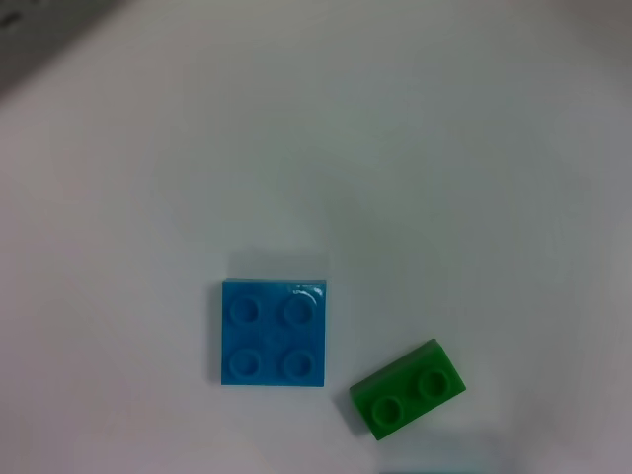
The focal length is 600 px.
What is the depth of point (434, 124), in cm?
18.3
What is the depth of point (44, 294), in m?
0.19
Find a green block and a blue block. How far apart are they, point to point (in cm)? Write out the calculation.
Green block: at (407, 401), depth ~ 17.9 cm
Blue block: at (274, 335), depth ~ 18.0 cm
Offset in the image plane ~ 4.4 cm
Depth offset = 18.0 - 17.9 = 0.1 cm
Straight-line distance = sqrt(offset in the image plane**2 + depth offset**2) = sqrt(4.4**2 + 0.1**2) = 4.4 cm
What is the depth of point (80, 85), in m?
0.18
